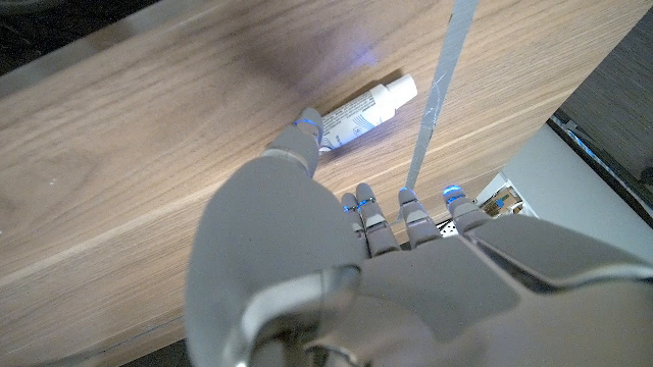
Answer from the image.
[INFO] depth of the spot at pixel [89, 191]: 6.5 in
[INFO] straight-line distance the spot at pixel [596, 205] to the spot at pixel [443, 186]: 64.0 in
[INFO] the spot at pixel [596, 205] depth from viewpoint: 51.9 in
